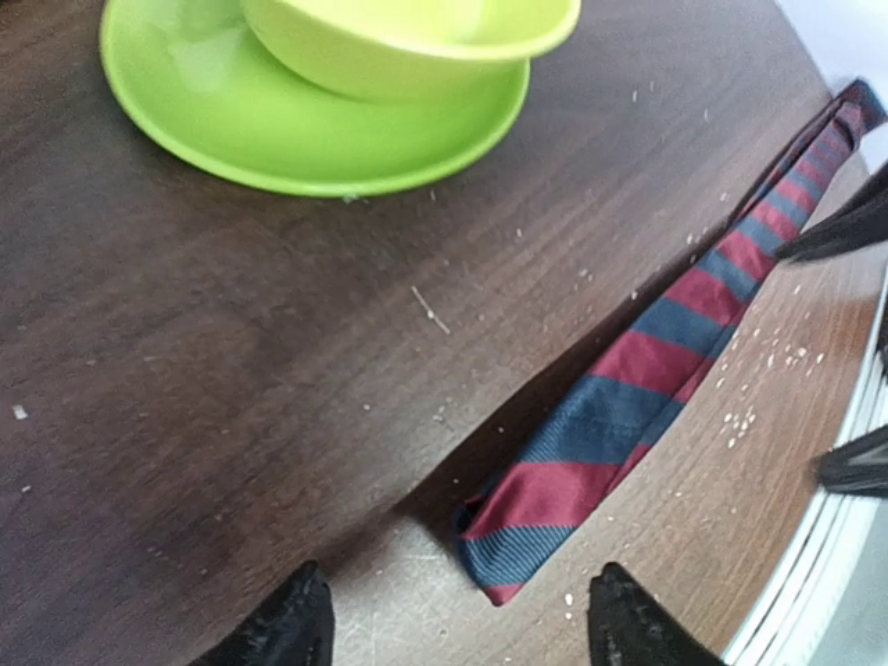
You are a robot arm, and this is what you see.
Straight-line range from the fingertips to the lime bowl at (380, 49): 12.2 centimetres.
Straight-line range from the fingertips to the lime-green plate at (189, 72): 16.3 centimetres.
